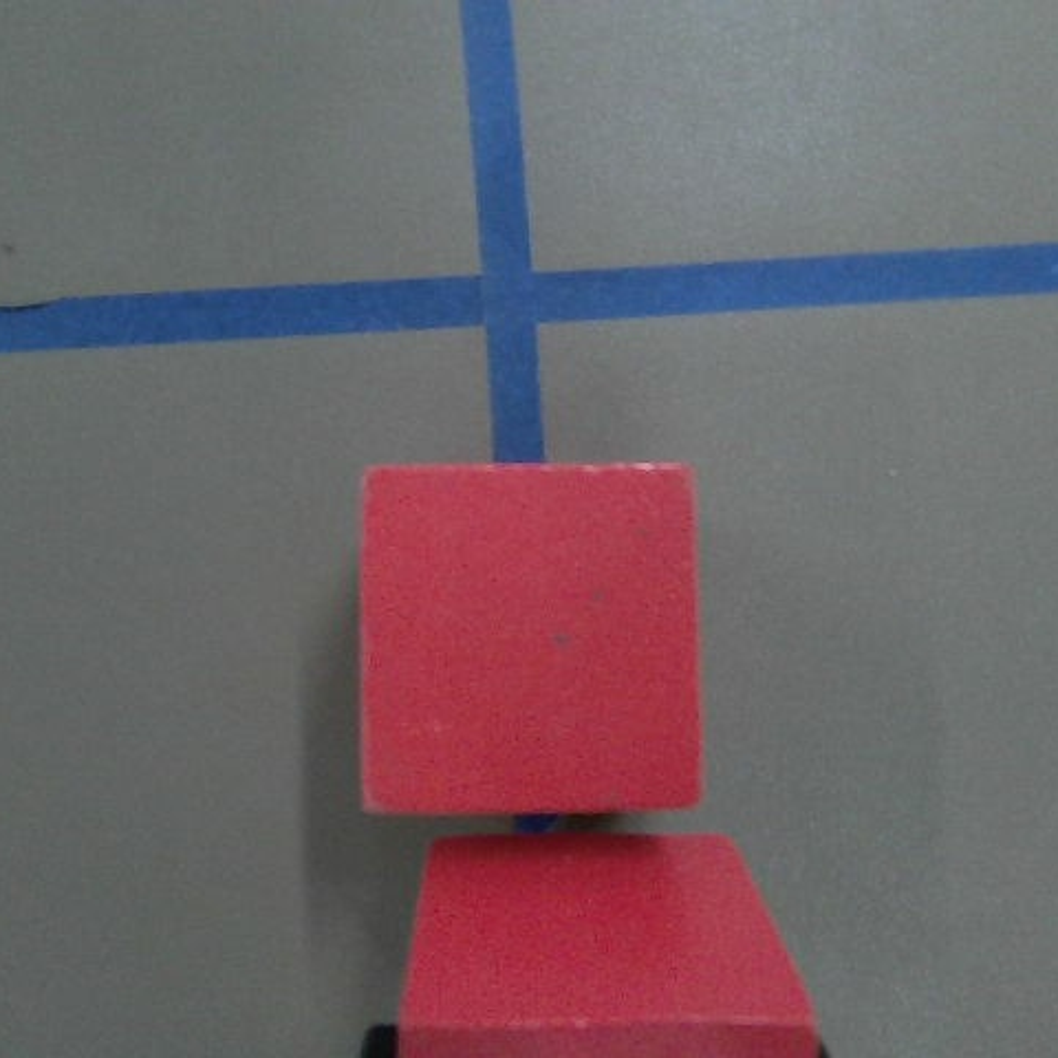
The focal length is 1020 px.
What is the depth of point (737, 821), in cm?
19.8
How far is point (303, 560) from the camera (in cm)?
19.8
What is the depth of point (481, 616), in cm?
15.0
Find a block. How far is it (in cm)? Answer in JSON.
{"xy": [532, 671], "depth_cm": 14.9}
